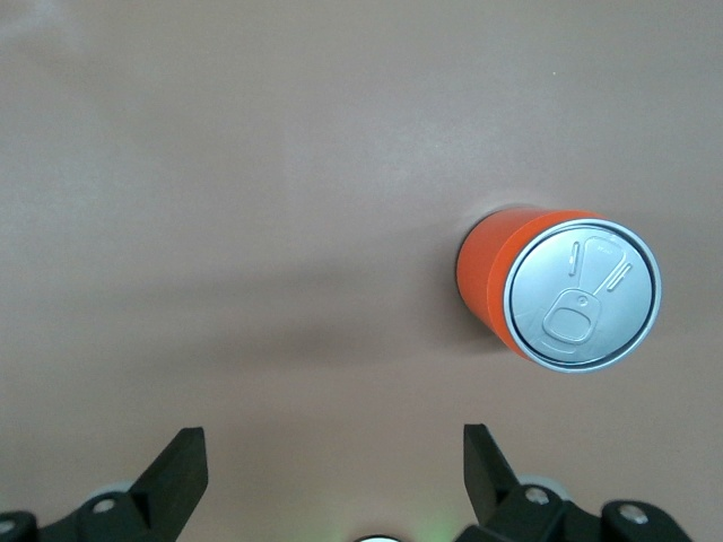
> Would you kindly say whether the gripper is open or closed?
The gripper is open.
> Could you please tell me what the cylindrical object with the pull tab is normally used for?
It is normally used to hold a drink.
> How much distance separates the camera from the point at (410,490)? Report lengths in centimetres.
71.6 centimeters
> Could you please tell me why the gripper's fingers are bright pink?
They're actually black, not pink.
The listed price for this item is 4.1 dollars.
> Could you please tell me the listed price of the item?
4.1 dollars
